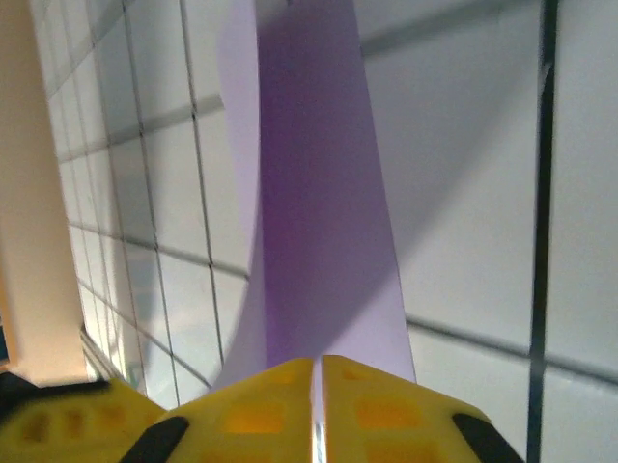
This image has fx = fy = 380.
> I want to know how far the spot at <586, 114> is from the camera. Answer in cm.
9.3 cm
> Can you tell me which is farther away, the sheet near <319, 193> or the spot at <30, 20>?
The spot at <30, 20>
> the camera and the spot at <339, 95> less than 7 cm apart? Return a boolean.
False
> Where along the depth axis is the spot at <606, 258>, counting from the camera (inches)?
3.7 in
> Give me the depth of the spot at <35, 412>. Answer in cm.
13.2 cm
